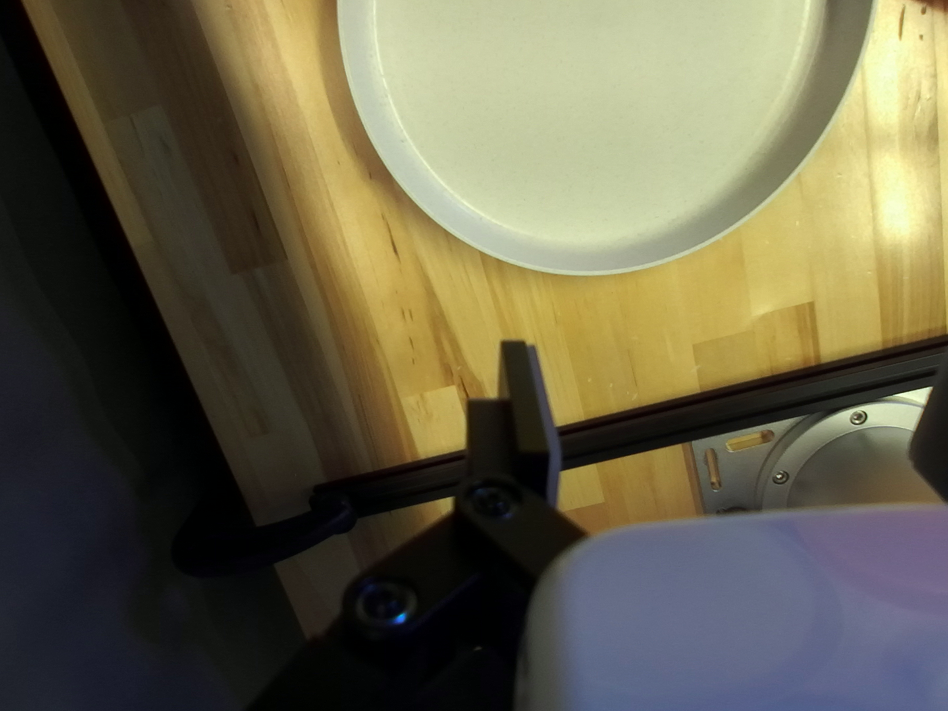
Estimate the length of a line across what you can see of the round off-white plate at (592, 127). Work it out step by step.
Actual span ≈ 22.4 cm
Opposite edges: (370, 137), (821, 137)
Span in pixels = 821 − 370 = 451 px
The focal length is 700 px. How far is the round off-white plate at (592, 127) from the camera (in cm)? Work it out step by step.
Depth = focal length × actual span ÷ span in pixels = 700 × 22.4 ÷ 451 = 34.8 cm
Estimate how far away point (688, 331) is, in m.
0.403
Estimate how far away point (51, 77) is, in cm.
36.7
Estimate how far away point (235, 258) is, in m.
0.396
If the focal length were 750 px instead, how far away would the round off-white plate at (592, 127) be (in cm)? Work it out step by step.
Depth = focal length × actual span ÷ span in pixels = 750 × 22.4 ÷ 451 = 37.3 cm
